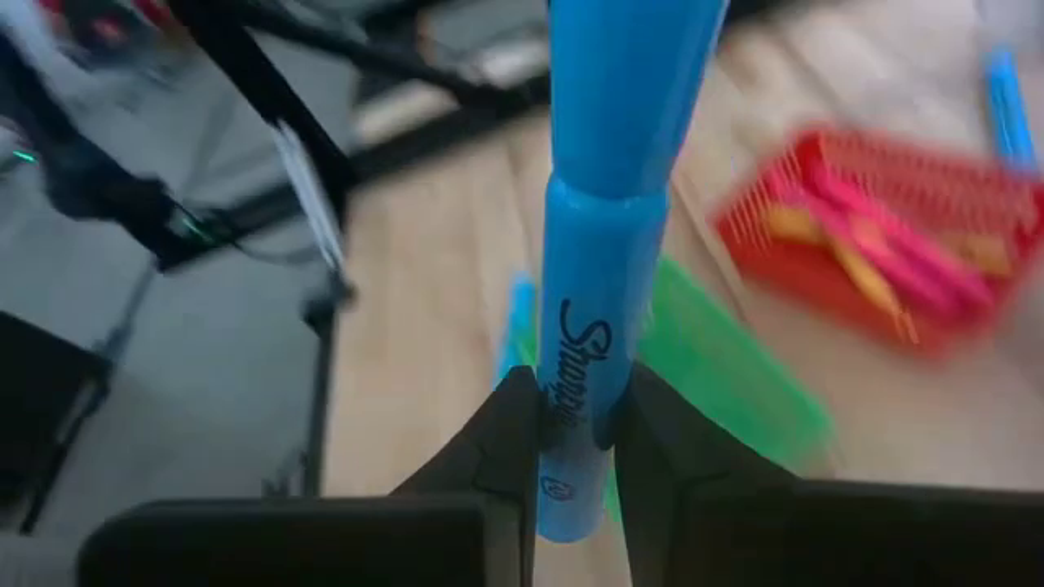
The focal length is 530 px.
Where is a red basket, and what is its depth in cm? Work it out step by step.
Pixel: (951, 193)
Endpoints: (840, 320), (916, 147)
Size in pixels = sqrt((916 - 840)**2 + (320 - 147)**2) = 189 px
Actual size ~ 11.7 cm
Distance from the camera = focal length * actual size / size in pixels = 530 * 11.7 / 189 = 32.8 cm
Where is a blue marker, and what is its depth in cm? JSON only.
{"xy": [632, 46], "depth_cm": 5.4}
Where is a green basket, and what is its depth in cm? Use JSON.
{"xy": [697, 348], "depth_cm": 34.8}
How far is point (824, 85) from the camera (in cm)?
45.7
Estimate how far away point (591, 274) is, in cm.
7.4
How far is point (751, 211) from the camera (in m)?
0.36
